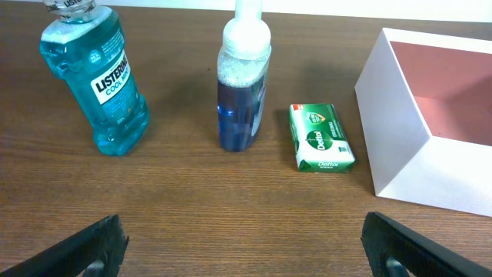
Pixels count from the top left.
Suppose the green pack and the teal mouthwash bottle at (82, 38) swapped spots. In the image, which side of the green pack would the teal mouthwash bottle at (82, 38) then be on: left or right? Right
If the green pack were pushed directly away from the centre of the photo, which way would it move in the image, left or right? Right
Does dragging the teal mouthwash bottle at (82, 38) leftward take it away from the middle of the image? Yes
